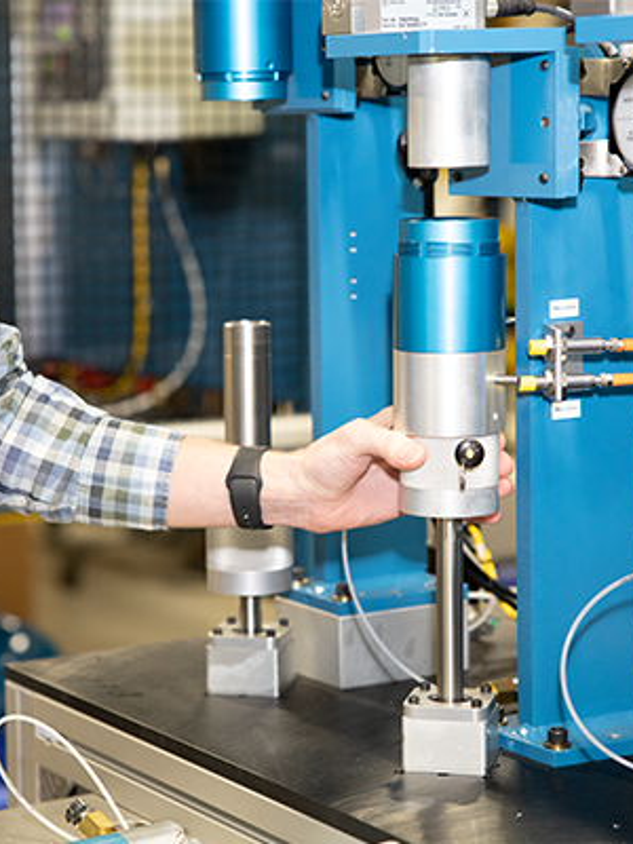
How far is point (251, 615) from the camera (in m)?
1.749
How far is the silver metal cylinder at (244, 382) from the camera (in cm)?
172.3
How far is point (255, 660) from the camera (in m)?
1.728
